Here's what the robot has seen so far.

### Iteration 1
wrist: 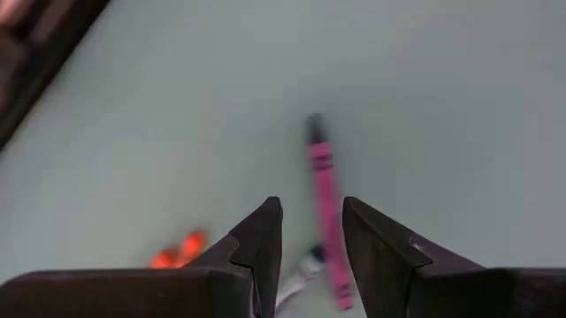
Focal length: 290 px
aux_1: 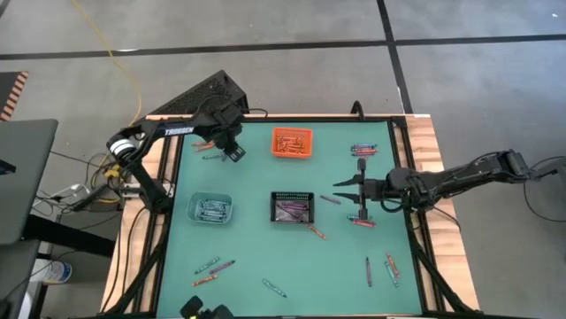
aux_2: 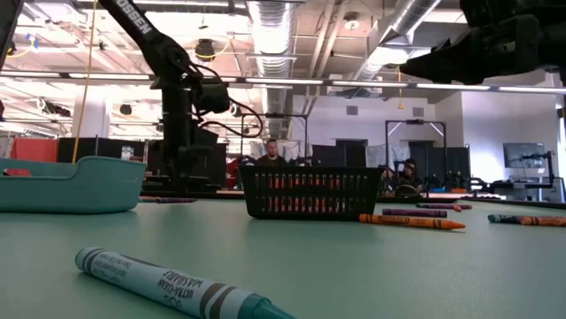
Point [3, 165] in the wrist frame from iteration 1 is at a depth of 159 millimeters.

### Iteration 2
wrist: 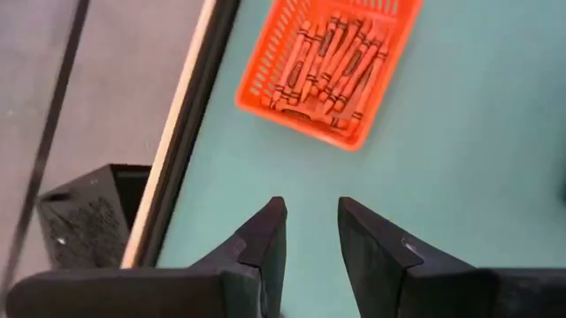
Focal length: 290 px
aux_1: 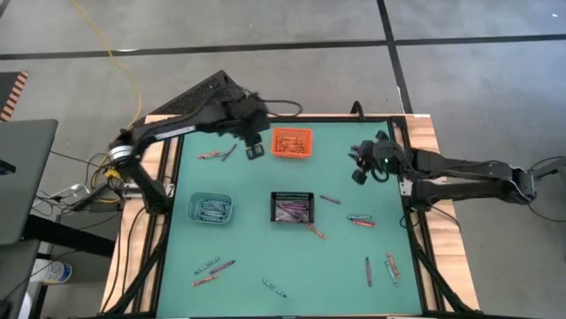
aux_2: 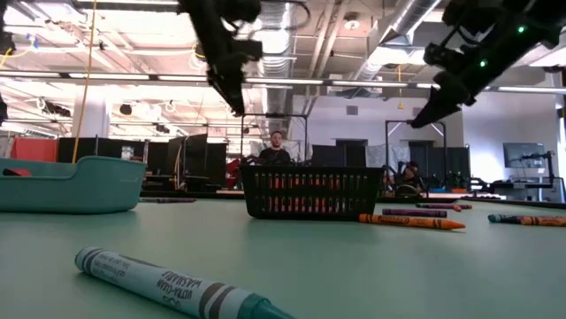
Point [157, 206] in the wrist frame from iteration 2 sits 319 millimeters from the camera.
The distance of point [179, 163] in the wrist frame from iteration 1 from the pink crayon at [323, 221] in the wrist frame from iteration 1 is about 80 millimeters.
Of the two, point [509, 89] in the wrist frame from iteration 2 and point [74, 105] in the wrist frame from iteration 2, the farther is point [74, 105] in the wrist frame from iteration 2.
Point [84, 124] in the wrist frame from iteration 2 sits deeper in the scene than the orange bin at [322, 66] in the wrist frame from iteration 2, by 1000 millimeters.
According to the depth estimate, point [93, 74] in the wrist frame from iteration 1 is 147 millimeters from the camera.
